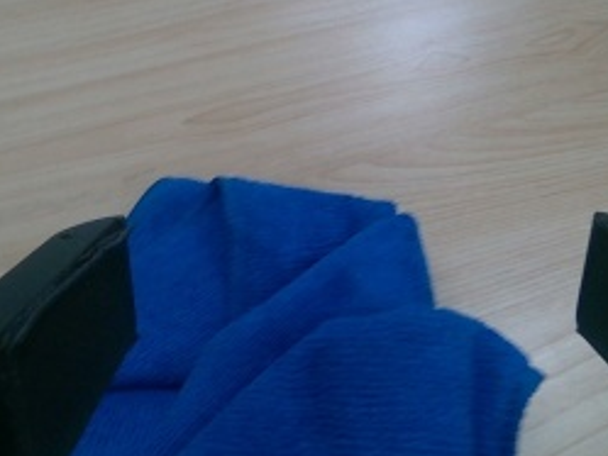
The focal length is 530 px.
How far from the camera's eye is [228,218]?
0.641 feet

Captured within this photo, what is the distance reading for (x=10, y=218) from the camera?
21.7cm

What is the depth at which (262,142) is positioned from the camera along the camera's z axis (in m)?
0.25

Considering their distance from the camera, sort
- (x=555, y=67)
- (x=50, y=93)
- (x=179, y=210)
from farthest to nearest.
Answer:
(x=555, y=67) > (x=50, y=93) > (x=179, y=210)

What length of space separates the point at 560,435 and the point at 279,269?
10.7 cm

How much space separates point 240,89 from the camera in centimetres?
26.8

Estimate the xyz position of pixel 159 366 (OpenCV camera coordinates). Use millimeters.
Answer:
(-47, 46, 175)

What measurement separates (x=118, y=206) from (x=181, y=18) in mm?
137

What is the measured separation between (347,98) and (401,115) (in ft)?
0.09

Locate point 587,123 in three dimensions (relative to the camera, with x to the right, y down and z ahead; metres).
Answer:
(0.140, -0.052, 0.260)

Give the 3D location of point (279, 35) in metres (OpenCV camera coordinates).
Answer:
(-0.014, -0.109, 0.295)

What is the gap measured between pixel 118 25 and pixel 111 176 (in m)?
0.11

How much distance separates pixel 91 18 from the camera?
0.30 meters

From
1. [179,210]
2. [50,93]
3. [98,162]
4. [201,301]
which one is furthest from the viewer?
[50,93]

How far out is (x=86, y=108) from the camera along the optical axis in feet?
0.84

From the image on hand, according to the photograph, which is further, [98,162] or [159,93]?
[159,93]

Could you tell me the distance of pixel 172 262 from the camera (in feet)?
0.64

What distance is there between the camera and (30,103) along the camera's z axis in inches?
10.11

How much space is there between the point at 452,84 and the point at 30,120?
0.694ft

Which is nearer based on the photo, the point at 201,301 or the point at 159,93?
the point at 201,301

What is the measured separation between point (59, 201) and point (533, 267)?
0.645ft

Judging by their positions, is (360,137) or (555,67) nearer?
(360,137)

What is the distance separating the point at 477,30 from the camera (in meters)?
0.30
